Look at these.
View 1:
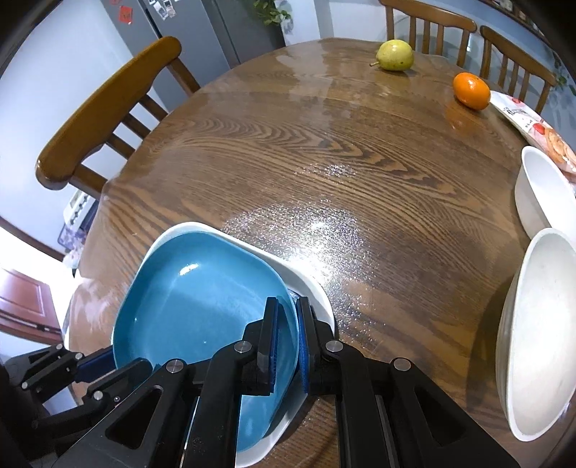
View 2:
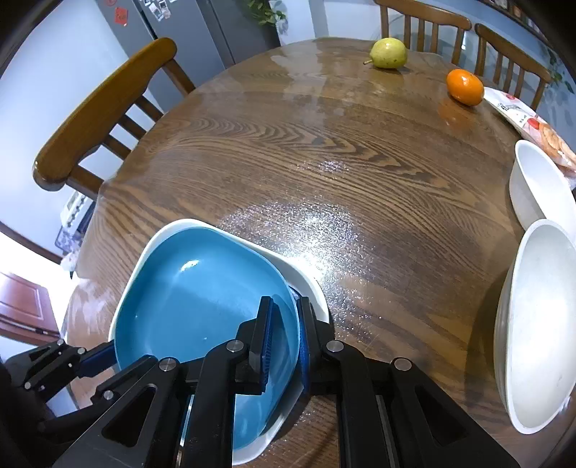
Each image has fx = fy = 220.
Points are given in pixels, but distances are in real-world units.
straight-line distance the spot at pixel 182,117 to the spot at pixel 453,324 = 41 cm
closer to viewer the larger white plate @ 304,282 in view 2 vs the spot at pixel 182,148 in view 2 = The larger white plate @ 304,282 in view 2
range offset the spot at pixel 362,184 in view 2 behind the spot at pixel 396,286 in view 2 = 3 cm
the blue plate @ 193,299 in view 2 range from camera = 14 cm
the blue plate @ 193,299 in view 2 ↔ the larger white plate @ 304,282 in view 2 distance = 8 cm
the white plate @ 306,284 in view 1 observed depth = 13 cm
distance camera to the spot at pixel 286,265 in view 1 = 13 cm
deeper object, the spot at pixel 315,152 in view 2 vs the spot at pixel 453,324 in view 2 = The spot at pixel 315,152 in view 2
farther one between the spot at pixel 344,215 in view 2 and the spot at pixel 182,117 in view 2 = The spot at pixel 182,117 in view 2
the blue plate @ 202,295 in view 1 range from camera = 14 cm
